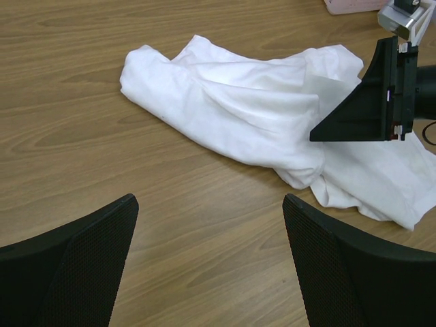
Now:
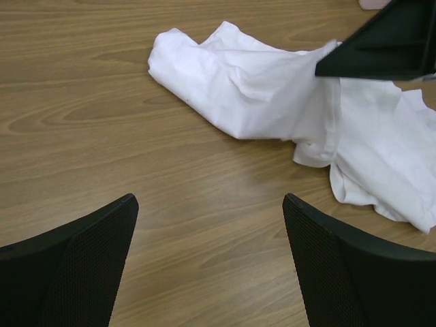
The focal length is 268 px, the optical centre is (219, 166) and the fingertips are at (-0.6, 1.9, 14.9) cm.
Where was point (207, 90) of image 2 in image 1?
[182, 106]
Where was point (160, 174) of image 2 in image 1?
[139, 195]
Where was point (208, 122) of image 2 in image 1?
[186, 137]
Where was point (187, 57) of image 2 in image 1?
[160, 74]
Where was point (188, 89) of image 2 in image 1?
[163, 106]
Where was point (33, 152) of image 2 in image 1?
[3, 183]
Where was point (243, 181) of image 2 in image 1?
[224, 195]
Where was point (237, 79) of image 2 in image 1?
[212, 92]
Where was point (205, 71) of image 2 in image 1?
[179, 86]
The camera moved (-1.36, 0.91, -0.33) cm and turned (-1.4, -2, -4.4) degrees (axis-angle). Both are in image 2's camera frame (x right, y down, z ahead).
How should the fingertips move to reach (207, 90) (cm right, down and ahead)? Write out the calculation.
Match in image 1: (182, 106)
Lens distortion: small
Without the rotation = (182, 106) rotated by (1.4, 2, 4.4) degrees = (196, 97)
Parallax in x = 196 − 207 = -11 px
Pixels from centre = 196 − 219 = -23 px
Depth = (focal length × move right − pixels from centre × move ahead) ÷ parallax = (268 × (-1.36) − (-23) × (-0.33)) ÷ (-11) = (-364.48 − 7.59) ÷ (-11) = -372.07 ÷ (-11) = 33.8 cm
Right of the camera = (x − centre x) × depth ÷ focal length = (207 − 219) × 33.8 ÷ 268 = -1.5 cm
Down from the camera = (y − centre y) × depth ÷ focal length = (90 − 166) × 33.8 ÷ 268 = -9.6 cm
From the fingertips = (right, down, depth) − fingertips = (-1.5, -9.6, 33.8) − (-0.6, 1.9, 14.9) = (-0.9, -11.5, 18.9) cm
Between the fingers? no
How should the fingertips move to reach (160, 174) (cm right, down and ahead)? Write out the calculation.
Match in image 1: (139, 195)
Lens distortion: small
Without the rotation = (139, 195) rotated by (1.4, 2, 4.4) degrees = (148, 182)
Parallax in x = 148 − 160 = -12 px
Pixels from centre = 148 − 219 = -71 px
Depth = (focal length × move right − pixels from centre × move ahead) ÷ parallax = (268 × (-1.36) − (-71) × (-0.33)) ÷ (-12) = (-364.48 − 23.43) ÷ (-12) = -387.91 ÷ (-12) = 32.3 cm
Right of the camera = (x − centre x) × depth ÷ focal length = (160 − 219) × 32.3 ÷ 268 = -7.1 cm
Down from the camera = (y − centre y) × depth ÷ focal length = (174 − 166) × 32.3 ÷ 268 = 1.0 cm
From the fingertips = (right, down, depth) − fingertips = (-7.1, 1.0, 32.3) − (-0.6, 1.9, 14.9) = (-6.5, -0.9, 17.4) cm
Between the fingers? no
